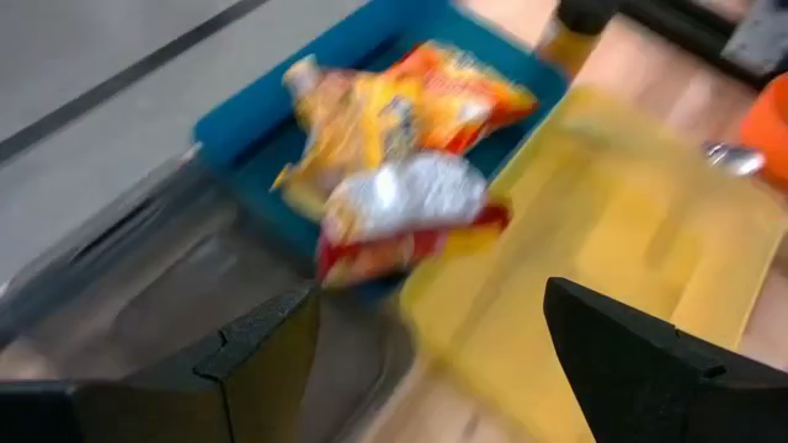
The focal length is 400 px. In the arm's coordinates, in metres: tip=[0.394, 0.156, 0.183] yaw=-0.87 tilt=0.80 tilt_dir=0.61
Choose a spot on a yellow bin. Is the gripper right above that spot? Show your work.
Yellow bin: pixel (638, 223)
Where the gripper would land: (389, 370)
Offset right in the picture ≈ 0.226 m
Offset up in the picture ≈ 0.126 m
Picture right, in the arm's axes = (cos(yaw), sin(yaw)) = (cos(-0.87), sin(-0.87)) = (0.645, -0.764)
Picture up, in the arm's axes = (-sin(yaw), cos(yaw)) = (0.764, 0.645)
Move = offset right × picture right + offset up × picture up = 0.226 × (0.645, -0.764) + 0.126 × (0.764, 0.645) = (0.242, -0.091) m
New position = tip + move = (0.394, 0.156) + (0.242, -0.091) = (0.636, 0.065) m
Distance to move = √(0.242² + (-0.091)²) = 0.259 m
Lined up (within 0.02 m)? 0.259 ≥ 0.02, so no
